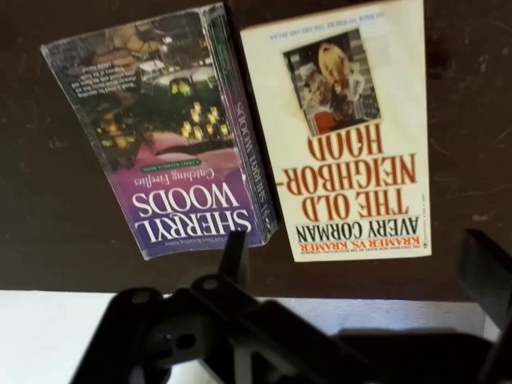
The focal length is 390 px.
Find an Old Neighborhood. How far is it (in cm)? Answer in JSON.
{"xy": [340, 133], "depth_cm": 26.4}
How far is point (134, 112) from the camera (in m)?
0.266
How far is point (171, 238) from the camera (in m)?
0.322
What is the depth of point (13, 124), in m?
0.333
